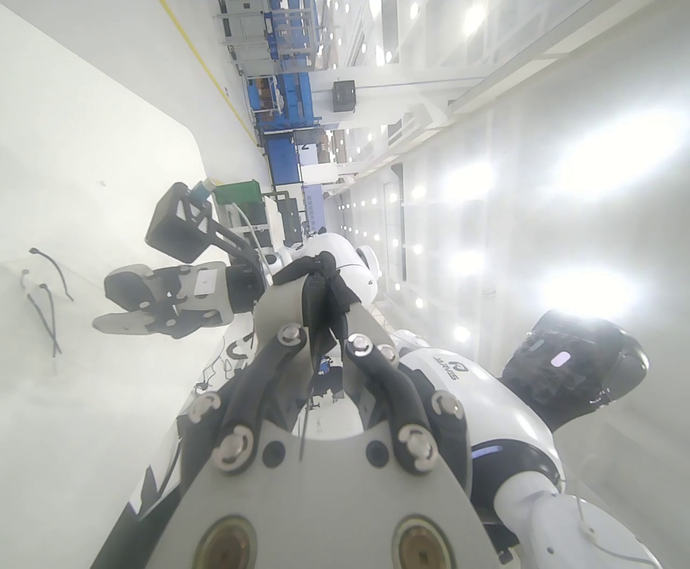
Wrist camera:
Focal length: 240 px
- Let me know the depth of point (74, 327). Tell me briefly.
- The camera is 28.2 cm from point (74, 327).
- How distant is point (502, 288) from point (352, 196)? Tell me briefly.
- It's about 519.2 cm.
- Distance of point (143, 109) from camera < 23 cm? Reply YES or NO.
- NO
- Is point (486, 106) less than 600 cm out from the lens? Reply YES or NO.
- YES
